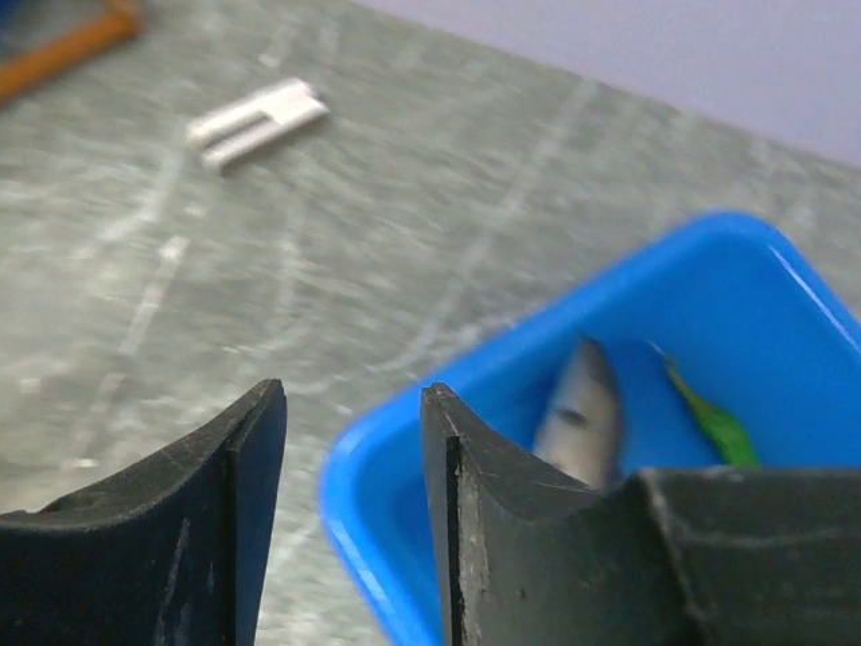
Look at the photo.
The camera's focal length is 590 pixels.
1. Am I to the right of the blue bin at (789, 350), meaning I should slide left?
no
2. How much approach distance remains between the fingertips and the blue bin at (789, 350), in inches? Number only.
5.3
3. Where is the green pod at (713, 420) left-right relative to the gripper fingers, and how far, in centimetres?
24.6 right
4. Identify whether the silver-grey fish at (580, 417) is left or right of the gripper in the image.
right
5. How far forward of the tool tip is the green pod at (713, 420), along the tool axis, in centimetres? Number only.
13.0
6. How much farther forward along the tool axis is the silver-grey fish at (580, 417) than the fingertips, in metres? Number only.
0.114
